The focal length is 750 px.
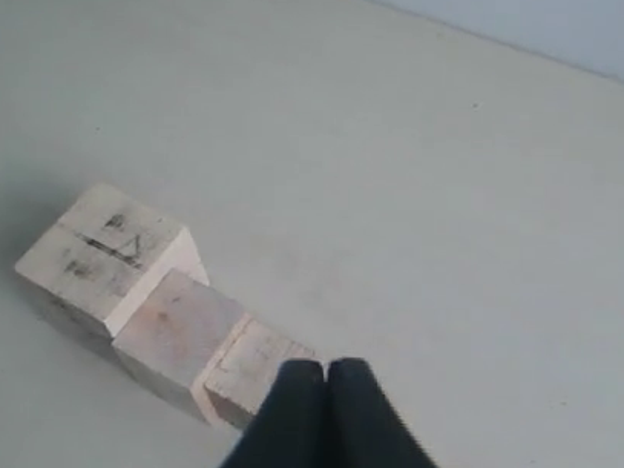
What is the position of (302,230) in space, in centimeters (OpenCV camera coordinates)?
(-0.7, -0.2, 57.2)

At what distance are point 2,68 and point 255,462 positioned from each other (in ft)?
2.345

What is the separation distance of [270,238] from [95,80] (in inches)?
9.85

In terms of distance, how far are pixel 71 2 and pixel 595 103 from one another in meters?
0.512

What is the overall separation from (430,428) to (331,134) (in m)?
0.257

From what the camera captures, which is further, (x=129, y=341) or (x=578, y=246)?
(x=578, y=246)

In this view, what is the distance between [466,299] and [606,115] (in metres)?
0.204

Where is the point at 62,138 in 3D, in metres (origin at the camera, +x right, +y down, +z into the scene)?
(-0.216, -0.082, 0.655)

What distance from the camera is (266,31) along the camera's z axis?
703 mm

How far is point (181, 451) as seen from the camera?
48.9cm

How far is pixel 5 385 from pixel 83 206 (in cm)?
13.8

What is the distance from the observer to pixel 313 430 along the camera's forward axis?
9.5 centimetres

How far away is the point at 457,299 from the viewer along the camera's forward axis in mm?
525

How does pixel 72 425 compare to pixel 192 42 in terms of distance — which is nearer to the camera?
pixel 72 425

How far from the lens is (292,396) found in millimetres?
102

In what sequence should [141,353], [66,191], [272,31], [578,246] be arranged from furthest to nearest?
[272,31] → [66,191] → [578,246] → [141,353]

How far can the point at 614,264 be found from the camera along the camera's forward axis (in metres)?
0.526

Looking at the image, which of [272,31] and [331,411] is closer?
[331,411]

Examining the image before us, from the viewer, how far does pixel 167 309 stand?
0.476 meters

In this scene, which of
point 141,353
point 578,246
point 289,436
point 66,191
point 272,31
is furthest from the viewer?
point 272,31

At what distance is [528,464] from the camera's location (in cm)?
45.9

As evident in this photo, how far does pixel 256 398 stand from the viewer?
44.9 cm

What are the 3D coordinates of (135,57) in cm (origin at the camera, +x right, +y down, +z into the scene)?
(-16.4, -16.5, 70.3)
